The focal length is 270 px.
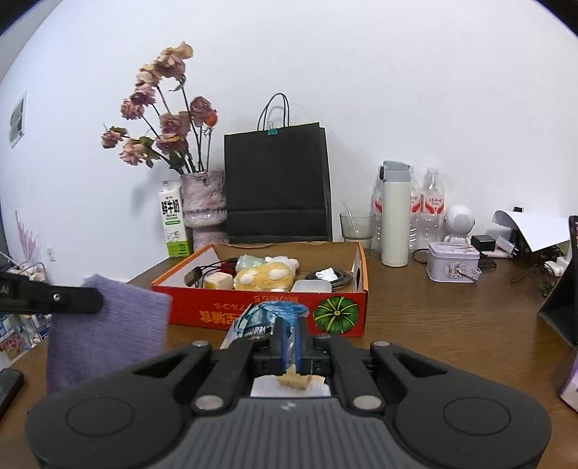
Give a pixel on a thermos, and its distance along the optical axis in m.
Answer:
(395, 216), 0.524 m

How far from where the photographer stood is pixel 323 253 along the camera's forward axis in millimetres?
533

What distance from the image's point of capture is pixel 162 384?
0.194 ft

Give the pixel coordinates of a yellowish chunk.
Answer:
[296,378]

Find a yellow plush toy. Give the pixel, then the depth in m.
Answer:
(265, 276), 0.444 m

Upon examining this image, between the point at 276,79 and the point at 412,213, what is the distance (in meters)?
0.495

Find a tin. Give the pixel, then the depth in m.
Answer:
[453, 261], 0.445 m

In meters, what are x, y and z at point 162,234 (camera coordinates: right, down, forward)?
(-0.444, -0.087, 0.851)

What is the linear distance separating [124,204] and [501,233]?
1.252 m

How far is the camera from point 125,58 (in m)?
0.650

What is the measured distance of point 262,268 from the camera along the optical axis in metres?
0.455

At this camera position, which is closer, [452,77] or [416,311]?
[416,311]

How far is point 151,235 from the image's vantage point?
866 mm

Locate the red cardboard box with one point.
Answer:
[274,297]

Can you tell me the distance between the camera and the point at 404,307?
0.399m

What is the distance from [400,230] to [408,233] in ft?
0.081

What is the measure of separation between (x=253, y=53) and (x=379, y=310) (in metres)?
0.723

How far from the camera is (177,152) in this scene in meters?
0.568

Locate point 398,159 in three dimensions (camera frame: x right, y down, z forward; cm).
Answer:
(27.1, -25.2, 60.4)

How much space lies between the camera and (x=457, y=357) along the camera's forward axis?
0.881 feet

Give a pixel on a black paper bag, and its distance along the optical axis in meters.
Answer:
[276, 187], 0.602 meters

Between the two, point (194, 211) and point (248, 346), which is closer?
point (248, 346)

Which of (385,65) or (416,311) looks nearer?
(416,311)
